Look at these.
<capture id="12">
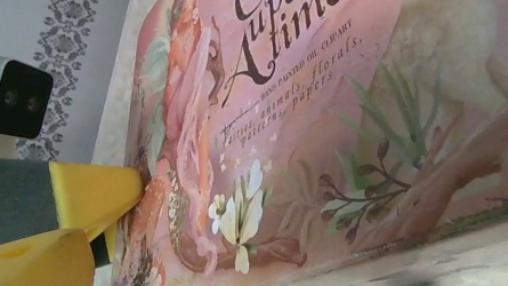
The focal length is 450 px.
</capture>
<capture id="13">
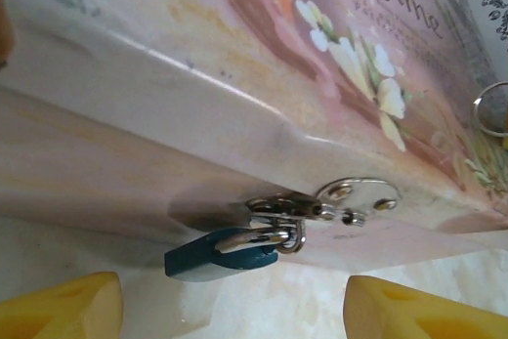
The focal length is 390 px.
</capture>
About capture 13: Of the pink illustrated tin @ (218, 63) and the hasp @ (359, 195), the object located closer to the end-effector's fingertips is the hasp.
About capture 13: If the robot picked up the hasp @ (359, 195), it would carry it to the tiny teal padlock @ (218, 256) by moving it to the left in the frame.
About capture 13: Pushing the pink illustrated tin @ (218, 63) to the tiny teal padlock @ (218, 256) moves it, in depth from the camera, farther
